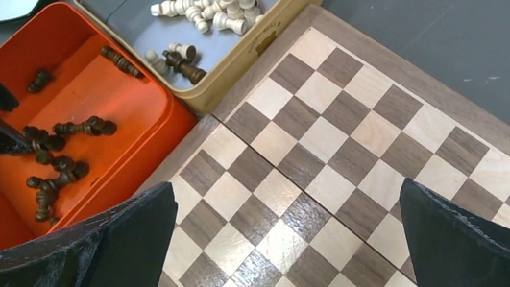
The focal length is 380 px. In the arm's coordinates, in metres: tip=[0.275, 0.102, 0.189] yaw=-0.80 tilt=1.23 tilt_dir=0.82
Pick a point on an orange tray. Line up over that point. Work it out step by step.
Orange tray: at (60, 42)
Spot straight below the gripper: (315, 234)
Offset right in the picture ~ -0.267 m
Offset up in the picture ~ 0.200 m
Picture right, in the arm's axes = (cos(yaw), sin(yaw)) = (cos(-0.80), sin(-0.80)) = (0.697, -0.717)
Picture up, in the arm's axes = (-sin(yaw), cos(yaw)) = (0.717, 0.697)
Move = offset right * picture right + offset up * picture up = -0.267 * (0.697, -0.717) + 0.200 * (0.717, 0.697) = (-0.043, 0.331) m
Goal = tip + move = (0.275, 0.102) + (-0.043, 0.331) = (0.232, 0.433) m
Length of the move = sqrt((-0.043)**2 + 0.331**2) = 0.334 m
Lined up before moving (within 0.02 m)? 0.334 >= 0.02, so no
